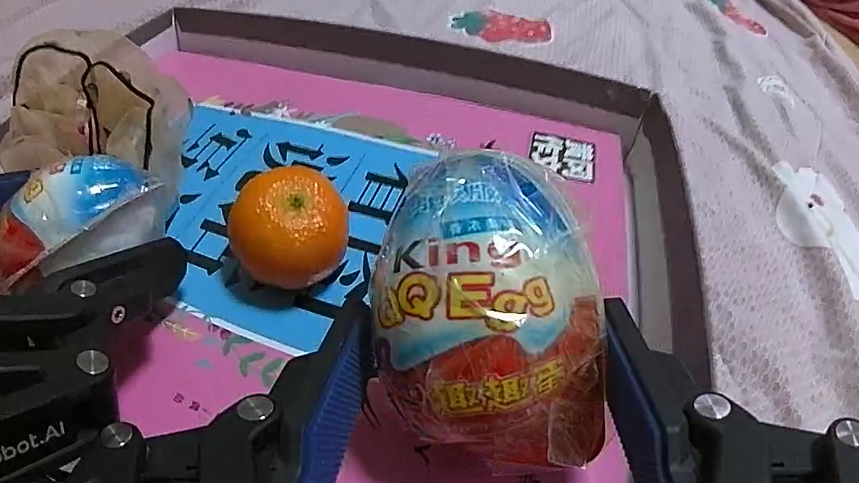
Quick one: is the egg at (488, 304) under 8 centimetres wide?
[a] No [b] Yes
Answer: b
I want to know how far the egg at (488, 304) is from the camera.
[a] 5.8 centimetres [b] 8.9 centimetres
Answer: b
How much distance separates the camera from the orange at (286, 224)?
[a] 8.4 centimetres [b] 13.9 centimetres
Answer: b
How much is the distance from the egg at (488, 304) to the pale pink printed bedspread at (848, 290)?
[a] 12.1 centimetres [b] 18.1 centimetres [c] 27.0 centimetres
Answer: b
